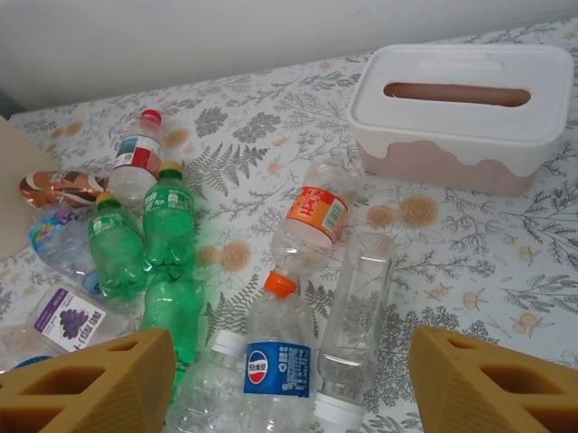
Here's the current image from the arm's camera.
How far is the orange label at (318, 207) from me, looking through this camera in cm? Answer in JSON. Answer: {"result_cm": 35.8}
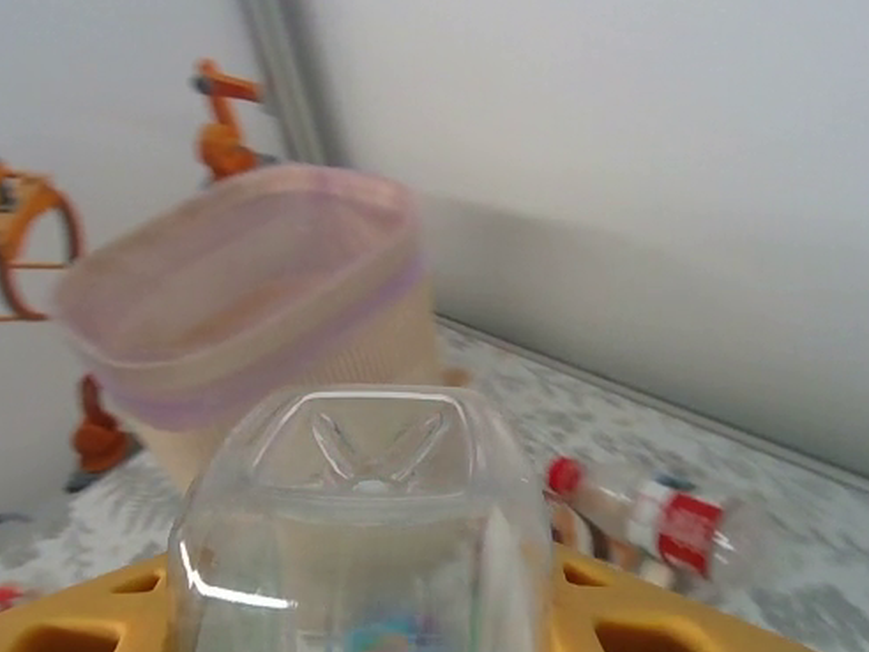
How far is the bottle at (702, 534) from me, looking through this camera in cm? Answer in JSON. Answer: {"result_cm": 48.0}
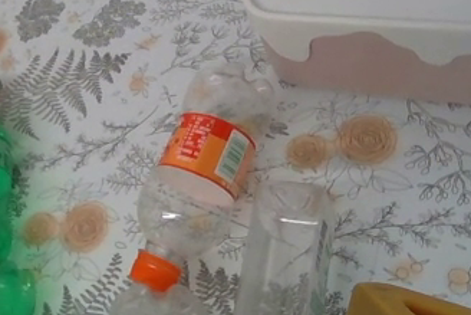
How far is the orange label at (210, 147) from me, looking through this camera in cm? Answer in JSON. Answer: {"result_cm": 36.4}
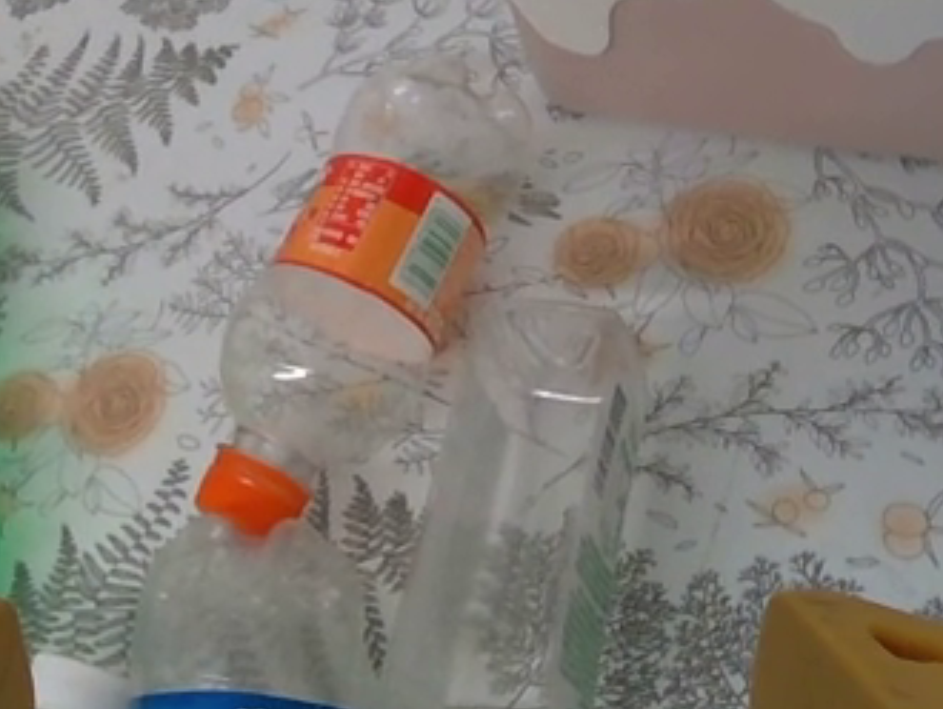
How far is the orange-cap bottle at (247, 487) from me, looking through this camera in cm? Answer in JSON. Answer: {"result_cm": 31.3}
